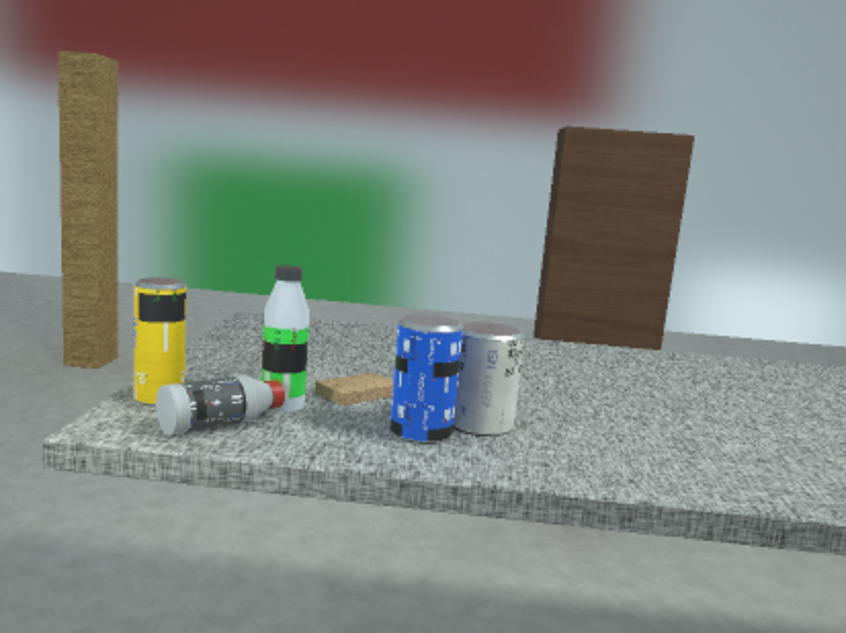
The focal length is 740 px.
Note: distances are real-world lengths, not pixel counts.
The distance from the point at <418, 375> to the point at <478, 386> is 0.08 meters.
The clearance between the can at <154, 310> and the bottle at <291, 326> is 0.08 meters.
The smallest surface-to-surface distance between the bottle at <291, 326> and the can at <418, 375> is 0.11 meters.
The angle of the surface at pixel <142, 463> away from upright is 0°.
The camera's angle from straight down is 79°.
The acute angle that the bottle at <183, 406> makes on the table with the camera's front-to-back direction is 47°.
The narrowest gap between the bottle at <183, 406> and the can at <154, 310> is 0.05 meters.
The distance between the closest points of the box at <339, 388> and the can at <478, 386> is 0.09 meters.
